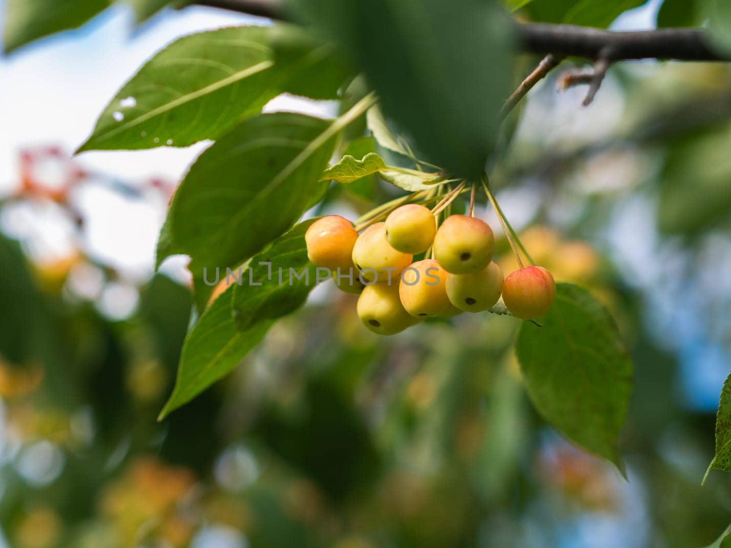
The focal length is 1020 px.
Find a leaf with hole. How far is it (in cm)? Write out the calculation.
Pixel: (190, 92)
Edges: (78, 151), (270, 51)
Size in the image = √((270 - 78)² + (151 - 51)²) = 216 px
Actual size ≈ 6.4 cm
Depth = focal length × actual size / size in the image = 1020 × 6.4 / 216 = 30.2 cm
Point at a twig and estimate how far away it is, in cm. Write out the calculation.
Pixel: (530, 82)
Edges: (500, 118), (556, 55)
Size in the image = √((556 - 500)² + (118 - 55)²) = 84 px
Actual size ≈ 2.3 cm
Depth = focal length × actual size / size in the image = 1020 × 2.3 / 84 = 27.9 cm
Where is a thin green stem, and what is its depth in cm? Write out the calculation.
Pixel: (506, 220)
Edges: (482, 179), (532, 264)
Size in the image = √((532 - 482)² + (264 - 179)²) = 99 px
Actual size ≈ 2.7 cm
Depth = focal length × actual size / size in the image = 1020 × 2.7 / 99 = 27.8 cm
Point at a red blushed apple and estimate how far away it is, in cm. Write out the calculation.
Pixel: (529, 291)
Edges: (507, 307), (552, 276)
Size in the image = √((552 - 507)² + (307 - 276)²) = 55 px
Actual size ≈ 1.5 cm
Depth = focal length × actual size / size in the image = 1020 × 1.5 / 55 = 27.8 cm
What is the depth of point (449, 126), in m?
0.196
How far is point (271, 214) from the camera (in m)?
0.305
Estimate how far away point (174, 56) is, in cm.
29.8
